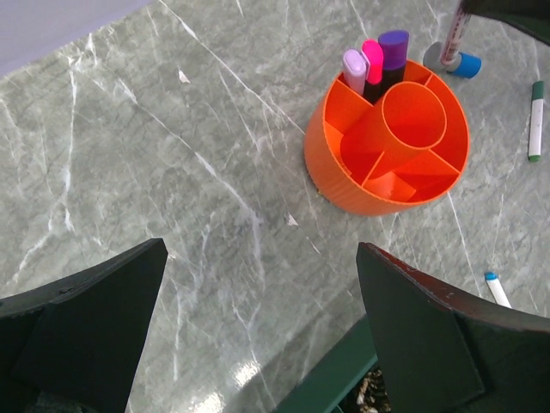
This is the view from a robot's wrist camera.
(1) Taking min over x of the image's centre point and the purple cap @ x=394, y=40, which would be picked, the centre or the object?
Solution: The centre.
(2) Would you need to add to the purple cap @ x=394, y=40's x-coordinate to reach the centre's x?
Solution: No.
